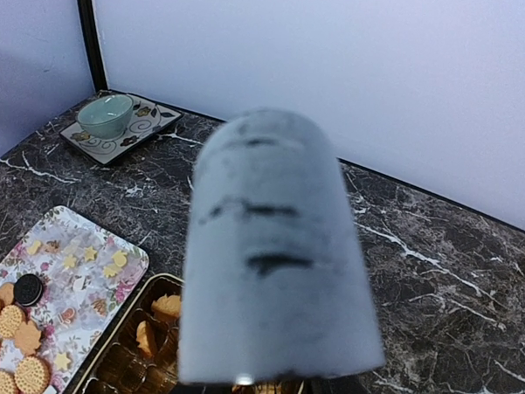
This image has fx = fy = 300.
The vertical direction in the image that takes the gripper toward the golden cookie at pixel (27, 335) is down.
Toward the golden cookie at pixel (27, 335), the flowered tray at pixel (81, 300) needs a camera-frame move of 5 cm to the left, 3 cm down and 6 cm back.
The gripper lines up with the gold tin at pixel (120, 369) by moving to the left.
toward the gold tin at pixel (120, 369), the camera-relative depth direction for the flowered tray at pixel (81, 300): closer
